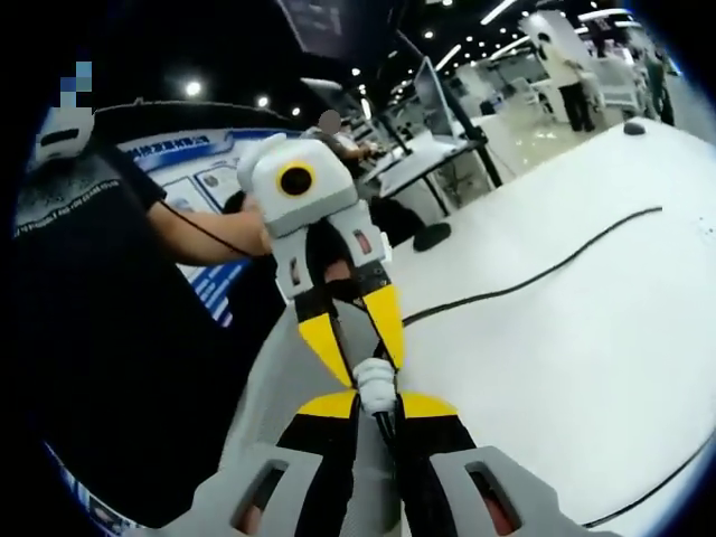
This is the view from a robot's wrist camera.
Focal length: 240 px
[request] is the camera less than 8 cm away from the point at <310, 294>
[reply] no
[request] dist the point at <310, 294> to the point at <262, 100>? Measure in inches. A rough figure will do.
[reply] 147 in
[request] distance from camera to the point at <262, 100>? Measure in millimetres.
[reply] 2410 mm
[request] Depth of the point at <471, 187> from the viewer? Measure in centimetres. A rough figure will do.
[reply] 219 cm
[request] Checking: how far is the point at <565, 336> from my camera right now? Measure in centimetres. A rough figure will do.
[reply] 19 cm
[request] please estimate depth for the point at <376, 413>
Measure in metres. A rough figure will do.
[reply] 0.10 m
